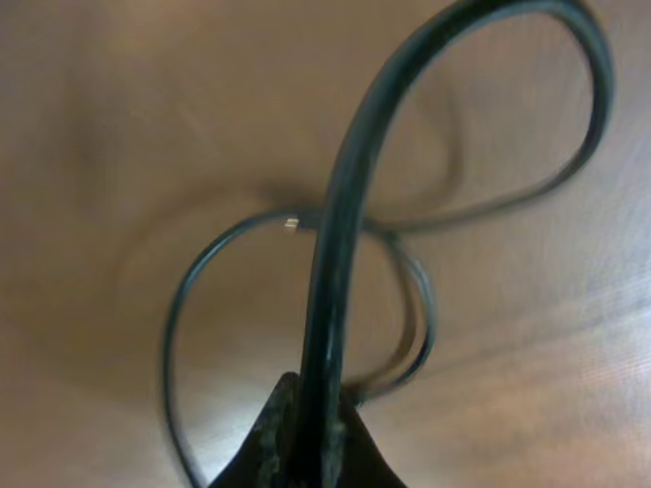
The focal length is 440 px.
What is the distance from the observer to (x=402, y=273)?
10.32 inches

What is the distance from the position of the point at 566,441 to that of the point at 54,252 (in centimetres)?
36.5

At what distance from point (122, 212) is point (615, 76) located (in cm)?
28.9

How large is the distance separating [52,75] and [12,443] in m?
0.330

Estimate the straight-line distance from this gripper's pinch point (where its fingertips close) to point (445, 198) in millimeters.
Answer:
174

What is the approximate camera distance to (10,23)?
262 mm

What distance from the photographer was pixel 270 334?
0.966ft

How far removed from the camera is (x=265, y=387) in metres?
0.309

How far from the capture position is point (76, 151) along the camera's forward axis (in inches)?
11.06

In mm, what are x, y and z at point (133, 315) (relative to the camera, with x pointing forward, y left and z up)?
(314, 138, -51)

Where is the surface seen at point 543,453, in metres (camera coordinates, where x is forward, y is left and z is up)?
(0.281, -0.138, -0.133)

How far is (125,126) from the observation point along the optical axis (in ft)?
0.881

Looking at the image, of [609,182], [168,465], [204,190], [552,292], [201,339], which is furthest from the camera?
[168,465]

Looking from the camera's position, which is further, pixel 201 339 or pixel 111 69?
pixel 201 339

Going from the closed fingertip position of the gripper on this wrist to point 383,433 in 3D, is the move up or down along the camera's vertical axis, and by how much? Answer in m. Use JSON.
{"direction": "down", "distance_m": 0.094}

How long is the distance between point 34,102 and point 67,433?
27.1 centimetres

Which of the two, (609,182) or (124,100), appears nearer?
(609,182)

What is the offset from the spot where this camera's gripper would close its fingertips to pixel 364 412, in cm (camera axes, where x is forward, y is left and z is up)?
(20.4, -2.8, -8.0)

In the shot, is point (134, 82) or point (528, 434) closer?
point (134, 82)

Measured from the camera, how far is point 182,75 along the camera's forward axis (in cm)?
25.1

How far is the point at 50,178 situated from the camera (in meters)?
0.292

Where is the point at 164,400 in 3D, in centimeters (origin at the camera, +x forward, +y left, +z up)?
(33.3, 12.3, -12.0)

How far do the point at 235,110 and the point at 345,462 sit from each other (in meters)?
0.225

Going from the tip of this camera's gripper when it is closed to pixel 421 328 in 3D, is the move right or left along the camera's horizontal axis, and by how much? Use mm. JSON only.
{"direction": "right", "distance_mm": 61}

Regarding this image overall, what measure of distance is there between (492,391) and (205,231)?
0.206m

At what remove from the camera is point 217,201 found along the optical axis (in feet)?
0.892

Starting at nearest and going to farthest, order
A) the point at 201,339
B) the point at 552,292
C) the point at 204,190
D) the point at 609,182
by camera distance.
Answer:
the point at 609,182
the point at 552,292
the point at 204,190
the point at 201,339
